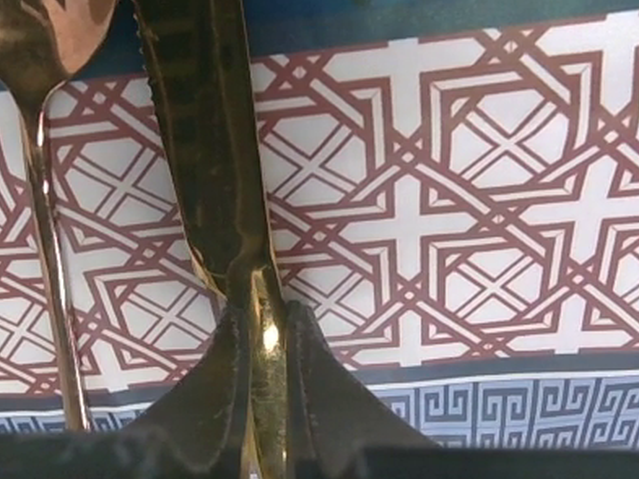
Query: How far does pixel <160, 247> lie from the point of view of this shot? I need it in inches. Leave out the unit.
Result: 5.5
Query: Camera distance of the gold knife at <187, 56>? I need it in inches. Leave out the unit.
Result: 4.2
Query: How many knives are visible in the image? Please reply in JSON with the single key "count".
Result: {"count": 1}
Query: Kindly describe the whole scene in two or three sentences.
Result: Two shiny metallic utensils, one of them a gold-toned knife with a serrated edge, rest on a surface printed with a reddish-brown and white lattice pattern. A blue and white key-style border runs along the lower part, and a dark area lies along the top. The dark fingers of a gripper extend into view from the bottom, around the knife's handle.
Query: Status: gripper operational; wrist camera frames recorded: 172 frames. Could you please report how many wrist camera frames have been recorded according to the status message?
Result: The status message reports 172 frames recorded.
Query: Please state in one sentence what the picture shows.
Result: The picture shows a gold-coloured knife and another metallic utensil lying on a geometrically patterned surface, with dark gripper fingers at the lower edge.
